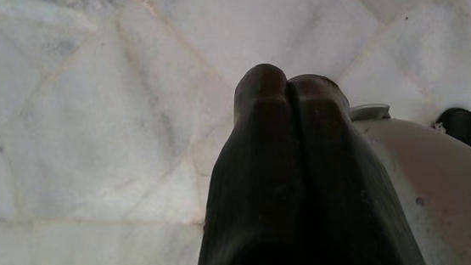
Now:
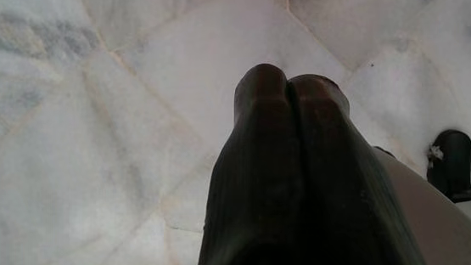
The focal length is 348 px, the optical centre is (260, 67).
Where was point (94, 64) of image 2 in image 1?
[127, 14]
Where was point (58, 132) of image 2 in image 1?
[93, 80]
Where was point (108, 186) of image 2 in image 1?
[140, 133]
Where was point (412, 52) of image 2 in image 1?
[449, 5]
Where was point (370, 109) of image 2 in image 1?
[403, 63]
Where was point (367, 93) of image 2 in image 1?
[401, 46]
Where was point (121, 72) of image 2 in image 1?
[154, 22]
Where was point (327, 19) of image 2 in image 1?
out of view
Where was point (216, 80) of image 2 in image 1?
[247, 31]
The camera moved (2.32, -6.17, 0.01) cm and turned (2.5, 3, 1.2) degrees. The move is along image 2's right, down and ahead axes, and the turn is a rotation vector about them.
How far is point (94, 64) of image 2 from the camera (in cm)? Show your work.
Match in image 1: (127, 14)
Lens distortion: small
With the camera's turn undone = (127, 14) rotated by (-2.5, -3, -1.2) degrees = (106, 31)
Shift in y = 31 - 64 = -33 px
Pixels from centre = 31 - 67 = -36 px
Depth = (focal length × move down - pixels from centre × move ahead) / shift = (348 × (-6.17) - (-36) × 0.01) / (-33) = (-2147.16 - (-0.36)) / (-33) = -2146.8 / (-33) = 65.1 cm
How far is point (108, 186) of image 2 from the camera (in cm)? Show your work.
Match in image 1: (140, 133)
Lens distortion: small
With the camera's turn undone = (140, 133) rotated by (-2.5, -3, -1.2) degrees = (120, 153)
Shift in y = 153 - 186 = -33 px
Pixels from centre = 153 - 67 = 86 px
Depth = (focal length × move down - pixels from centre × move ahead) / shift = (348 × (-6.17) - 86 × 0.01) / (-33) = (-2147.16 - 0.86) / (-33) = -2148.02 / (-33) = 65.1 cm
